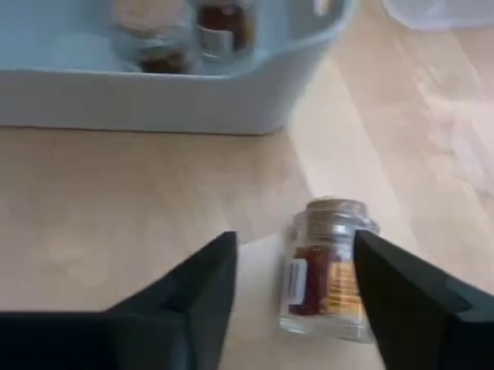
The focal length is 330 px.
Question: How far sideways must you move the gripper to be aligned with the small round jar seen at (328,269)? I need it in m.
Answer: right: 0.015

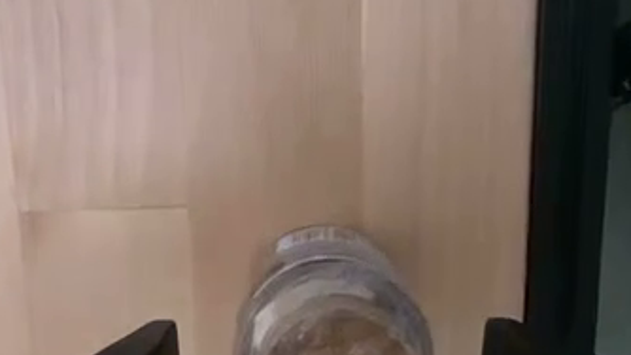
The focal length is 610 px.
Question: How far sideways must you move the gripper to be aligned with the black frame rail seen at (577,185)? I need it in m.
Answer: right: 0.069

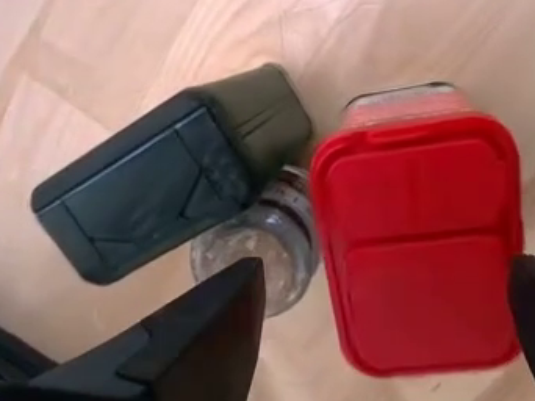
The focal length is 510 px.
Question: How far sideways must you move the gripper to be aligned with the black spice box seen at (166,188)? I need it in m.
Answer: left: 0.049

